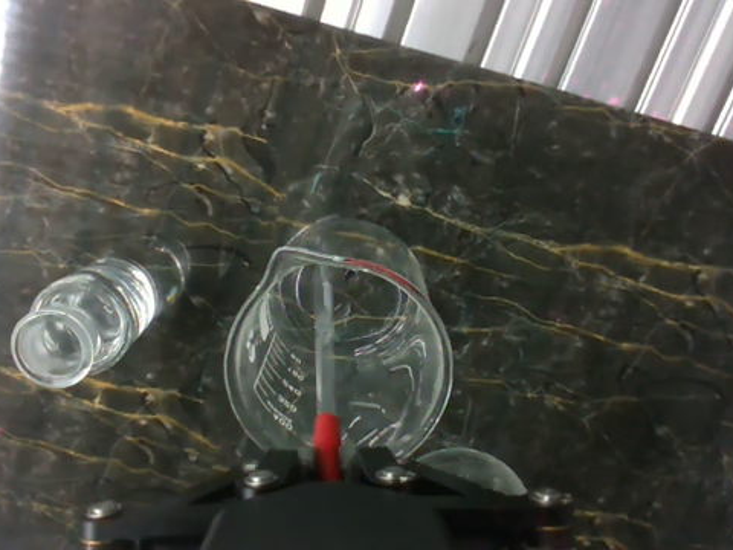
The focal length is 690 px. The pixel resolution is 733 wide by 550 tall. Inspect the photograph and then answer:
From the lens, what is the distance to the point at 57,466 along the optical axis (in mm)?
381

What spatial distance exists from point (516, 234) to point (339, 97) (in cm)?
11.0

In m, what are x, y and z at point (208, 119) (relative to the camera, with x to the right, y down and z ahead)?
(-0.077, -0.076, 0.333)

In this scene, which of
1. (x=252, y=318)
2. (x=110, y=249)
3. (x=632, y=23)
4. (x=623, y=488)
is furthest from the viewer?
(x=623, y=488)

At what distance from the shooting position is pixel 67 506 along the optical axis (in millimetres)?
388

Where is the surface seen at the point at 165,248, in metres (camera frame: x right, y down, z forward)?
(-0.103, -0.014, 0.349)

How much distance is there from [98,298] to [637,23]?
0.906 ft

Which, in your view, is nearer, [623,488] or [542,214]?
[542,214]

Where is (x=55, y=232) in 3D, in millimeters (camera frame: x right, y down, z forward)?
(-159, -21, 347)

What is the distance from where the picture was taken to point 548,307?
356mm

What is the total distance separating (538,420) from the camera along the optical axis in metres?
0.371

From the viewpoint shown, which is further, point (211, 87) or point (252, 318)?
point (211, 87)

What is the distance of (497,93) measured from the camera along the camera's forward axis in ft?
1.081

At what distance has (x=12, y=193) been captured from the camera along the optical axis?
1.123 ft

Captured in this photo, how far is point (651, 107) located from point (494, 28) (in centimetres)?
8.4

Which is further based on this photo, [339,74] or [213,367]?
[213,367]

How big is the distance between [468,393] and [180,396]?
154 millimetres

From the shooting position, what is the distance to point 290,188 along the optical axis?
0.342m

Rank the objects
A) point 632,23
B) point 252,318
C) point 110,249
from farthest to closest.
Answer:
point 110,249 → point 632,23 → point 252,318

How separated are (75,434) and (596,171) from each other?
30.7cm

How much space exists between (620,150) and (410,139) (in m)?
0.101

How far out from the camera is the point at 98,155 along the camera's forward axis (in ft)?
1.107

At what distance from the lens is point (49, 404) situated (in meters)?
0.372
